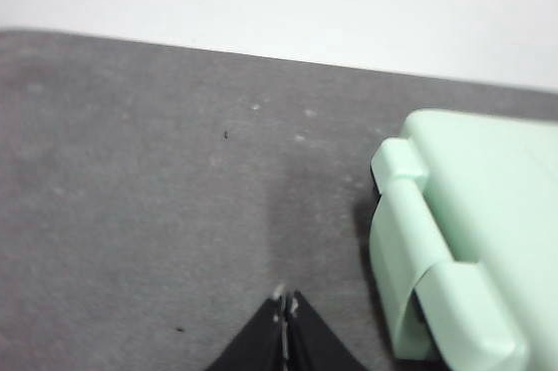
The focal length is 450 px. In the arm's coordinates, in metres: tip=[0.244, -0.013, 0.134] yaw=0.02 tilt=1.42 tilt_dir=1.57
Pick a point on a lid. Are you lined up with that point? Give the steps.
Lid: at (486, 222)
Where the gripper would land if lowered straight down: below the image
Error right in the image ≈ 0.100 m
Error up in the image ≈ 0.096 m
Image right, in the arm's axes = (cos(yaw), sin(yaw)) = (cos(0.02), sin(0.02)) = (1.000, 0.020)
Image up, in the arm's axes = (-sin(yaw), cos(yaw)) = (-0.020, 1.000)
Move = error right · image right + error up · image up = 0.100 · (1.000, 0.020) + 0.096 · (-0.020, 1.000) = (0.098, 0.098) m
Target = tip + move = (0.244, -0.013) + (0.098, 0.098) = (0.342, 0.085) m
Distance to move = √(0.098² + 0.098²) = 0.139 m
Lined up (within 0.02 m)? 0.139 ≥ 0.02, so no
